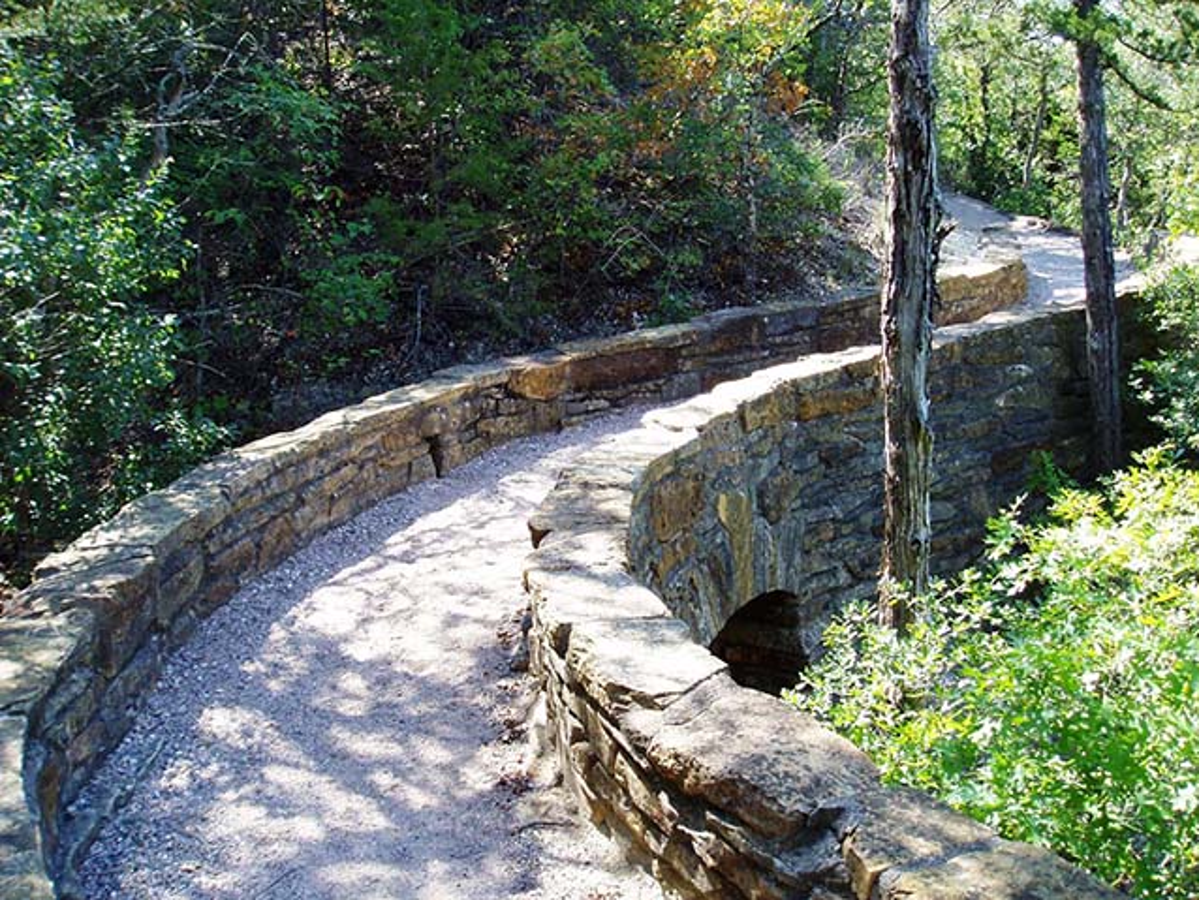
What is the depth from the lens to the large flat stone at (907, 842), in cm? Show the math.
Opposite edges: (842, 841), (993, 841)
True size across the view ≈ 33.2 cm
Size in pixels = 993 − 842 = 151 px
Focal length ≈ 1090 px
Depth = focal length × true size / size in pixels = 1090 × 33.2 / 151 = 239.7 cm
